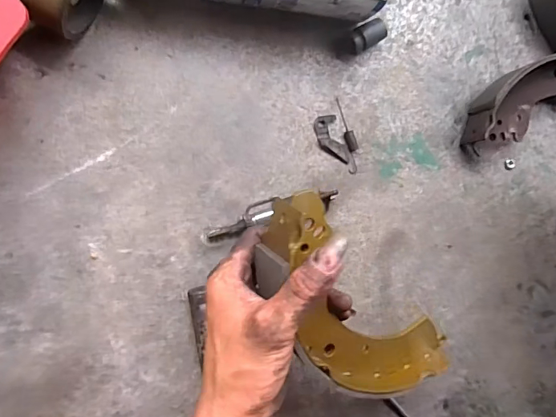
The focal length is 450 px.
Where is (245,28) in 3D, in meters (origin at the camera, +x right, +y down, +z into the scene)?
(-0.033, -0.177, 0.433)

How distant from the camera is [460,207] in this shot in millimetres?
477

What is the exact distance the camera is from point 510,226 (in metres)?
0.491

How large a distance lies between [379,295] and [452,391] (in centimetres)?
13.2

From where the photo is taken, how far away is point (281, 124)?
0.437 m

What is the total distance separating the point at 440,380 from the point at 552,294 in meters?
0.158

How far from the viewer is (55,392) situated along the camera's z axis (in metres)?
0.408

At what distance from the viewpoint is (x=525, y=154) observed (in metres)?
0.491

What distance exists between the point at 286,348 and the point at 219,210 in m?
0.186

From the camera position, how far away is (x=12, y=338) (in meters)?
0.398

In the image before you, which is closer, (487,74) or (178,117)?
(178,117)

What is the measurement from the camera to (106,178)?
409 millimetres

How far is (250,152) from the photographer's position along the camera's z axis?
17.04 inches

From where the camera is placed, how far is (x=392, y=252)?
0.467m

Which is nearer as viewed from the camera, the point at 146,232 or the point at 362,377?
the point at 362,377

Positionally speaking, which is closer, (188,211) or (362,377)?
(362,377)

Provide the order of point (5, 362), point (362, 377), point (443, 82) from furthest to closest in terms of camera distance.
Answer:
point (443, 82) → point (5, 362) → point (362, 377)

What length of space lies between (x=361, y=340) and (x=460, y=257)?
0.602 feet

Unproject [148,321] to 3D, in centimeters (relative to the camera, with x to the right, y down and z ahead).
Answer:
(-12.2, 10.5, 42.0)

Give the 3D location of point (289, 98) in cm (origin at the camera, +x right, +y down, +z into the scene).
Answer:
(1.1, -10.9, 43.8)

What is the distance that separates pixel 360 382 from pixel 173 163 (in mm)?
251

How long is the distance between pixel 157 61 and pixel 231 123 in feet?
0.293

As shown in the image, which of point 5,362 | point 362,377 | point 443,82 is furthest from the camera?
point 443,82
